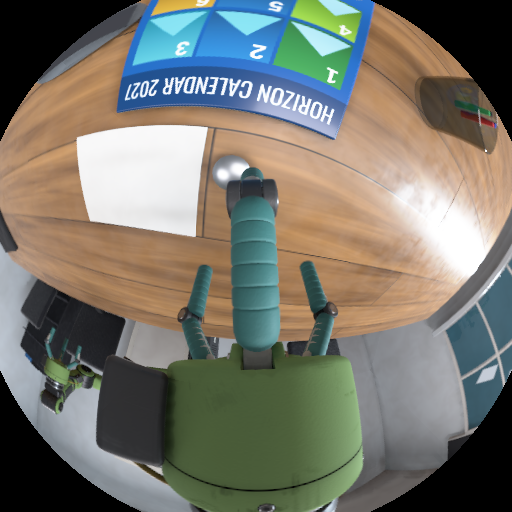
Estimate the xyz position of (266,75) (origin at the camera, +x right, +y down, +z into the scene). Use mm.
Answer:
(9, -161, 88)

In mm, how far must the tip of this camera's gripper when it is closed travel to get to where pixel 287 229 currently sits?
99

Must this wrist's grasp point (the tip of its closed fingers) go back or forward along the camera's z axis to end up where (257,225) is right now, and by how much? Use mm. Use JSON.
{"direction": "back", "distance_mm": 88}

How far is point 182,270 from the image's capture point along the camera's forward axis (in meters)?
0.266

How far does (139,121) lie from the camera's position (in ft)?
0.360

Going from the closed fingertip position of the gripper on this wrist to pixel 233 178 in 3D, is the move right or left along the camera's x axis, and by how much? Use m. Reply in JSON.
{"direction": "left", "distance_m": 0.022}

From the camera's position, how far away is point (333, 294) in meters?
0.331

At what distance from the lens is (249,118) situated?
0.413 feet

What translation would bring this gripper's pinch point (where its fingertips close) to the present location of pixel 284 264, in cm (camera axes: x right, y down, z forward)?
(4.6, 2.1, 13.0)

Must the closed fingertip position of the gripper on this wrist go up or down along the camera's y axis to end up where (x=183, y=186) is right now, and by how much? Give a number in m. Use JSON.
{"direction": "up", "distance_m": 0.071}

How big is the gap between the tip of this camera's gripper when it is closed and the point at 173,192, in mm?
123

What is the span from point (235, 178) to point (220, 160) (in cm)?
2.5

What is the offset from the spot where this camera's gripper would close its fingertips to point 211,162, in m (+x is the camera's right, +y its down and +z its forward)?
(-0.046, -0.091, 0.023)

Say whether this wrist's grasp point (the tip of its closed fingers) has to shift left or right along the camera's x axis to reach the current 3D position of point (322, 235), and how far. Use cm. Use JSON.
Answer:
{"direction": "right", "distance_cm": 9.5}

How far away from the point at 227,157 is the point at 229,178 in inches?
0.88

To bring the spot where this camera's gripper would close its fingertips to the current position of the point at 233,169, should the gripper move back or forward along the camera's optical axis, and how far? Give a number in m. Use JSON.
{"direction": "forward", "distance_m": 0.020}

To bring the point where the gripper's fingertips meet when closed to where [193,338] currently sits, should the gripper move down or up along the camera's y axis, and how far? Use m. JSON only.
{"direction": "down", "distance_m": 0.061}

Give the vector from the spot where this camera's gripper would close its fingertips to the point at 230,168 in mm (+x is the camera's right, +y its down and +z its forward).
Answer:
(-25, -79, 19)

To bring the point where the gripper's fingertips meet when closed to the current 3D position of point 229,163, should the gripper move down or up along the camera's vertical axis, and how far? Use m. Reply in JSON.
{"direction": "up", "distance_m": 0.083}

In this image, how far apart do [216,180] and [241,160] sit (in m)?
0.034
